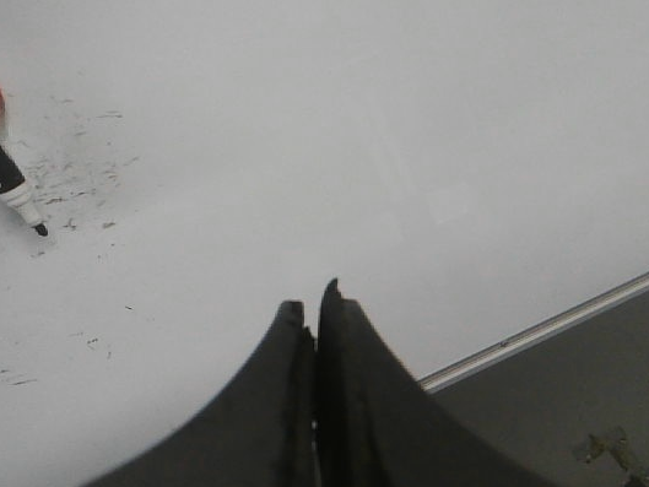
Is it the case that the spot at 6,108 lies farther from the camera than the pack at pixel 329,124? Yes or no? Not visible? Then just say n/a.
n/a
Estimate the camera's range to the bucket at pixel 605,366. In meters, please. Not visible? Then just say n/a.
n/a
